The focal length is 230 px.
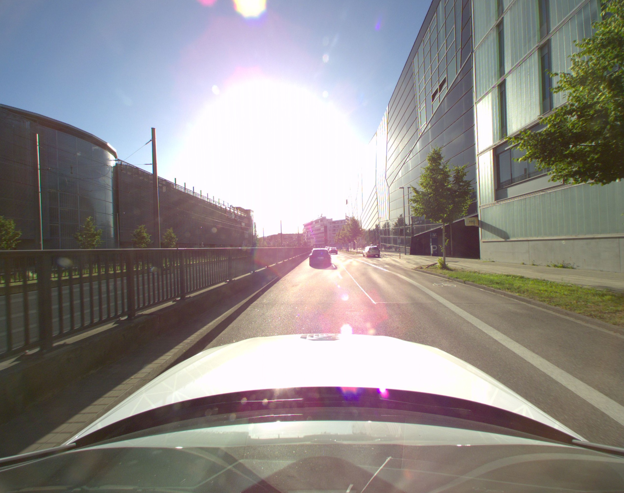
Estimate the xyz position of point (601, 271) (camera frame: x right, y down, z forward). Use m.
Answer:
(10.87, 1.00, 8.92)

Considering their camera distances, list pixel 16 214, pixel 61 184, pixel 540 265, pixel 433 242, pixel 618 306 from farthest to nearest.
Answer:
1. pixel 61 184
2. pixel 16 214
3. pixel 433 242
4. pixel 540 265
5. pixel 618 306

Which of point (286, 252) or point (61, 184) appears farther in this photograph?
point (61, 184)

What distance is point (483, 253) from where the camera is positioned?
16.2 metres

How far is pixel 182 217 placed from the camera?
77509 millimetres

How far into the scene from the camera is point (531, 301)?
6.07 meters

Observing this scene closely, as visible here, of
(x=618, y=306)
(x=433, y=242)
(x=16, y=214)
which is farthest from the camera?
(x=16, y=214)

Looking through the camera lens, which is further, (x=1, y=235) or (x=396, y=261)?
(x=1, y=235)

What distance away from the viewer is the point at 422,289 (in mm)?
7852

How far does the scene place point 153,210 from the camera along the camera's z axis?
15727 mm

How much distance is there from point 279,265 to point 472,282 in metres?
9.81

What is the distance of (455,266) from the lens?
1379 centimetres

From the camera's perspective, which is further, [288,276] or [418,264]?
[418,264]

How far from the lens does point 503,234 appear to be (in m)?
14.4

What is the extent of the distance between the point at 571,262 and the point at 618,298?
263 inches

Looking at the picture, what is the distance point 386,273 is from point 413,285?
3962 millimetres

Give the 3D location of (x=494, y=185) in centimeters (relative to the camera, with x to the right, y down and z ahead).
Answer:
(1146, -377, 1504)

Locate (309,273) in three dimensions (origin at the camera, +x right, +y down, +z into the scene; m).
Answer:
(-0.41, 1.57, 13.28)

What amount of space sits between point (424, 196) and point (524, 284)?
671 cm

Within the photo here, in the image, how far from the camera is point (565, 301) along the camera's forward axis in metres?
5.58

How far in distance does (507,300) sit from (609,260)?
22.7 ft

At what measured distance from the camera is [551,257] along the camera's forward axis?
1137 centimetres

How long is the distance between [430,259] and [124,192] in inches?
2737
